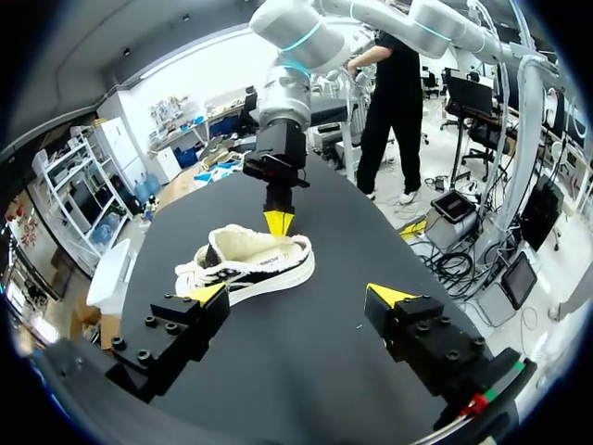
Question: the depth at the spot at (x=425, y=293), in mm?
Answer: 233 millimetres

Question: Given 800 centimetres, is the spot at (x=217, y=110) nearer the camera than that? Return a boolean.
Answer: True

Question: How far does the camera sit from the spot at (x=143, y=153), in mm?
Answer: 3115 millimetres

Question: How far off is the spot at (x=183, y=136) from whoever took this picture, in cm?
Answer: 355.8 centimetres

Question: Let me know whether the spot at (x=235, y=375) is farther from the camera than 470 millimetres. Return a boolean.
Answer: False

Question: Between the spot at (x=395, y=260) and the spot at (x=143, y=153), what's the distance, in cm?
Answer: 477.7 centimetres

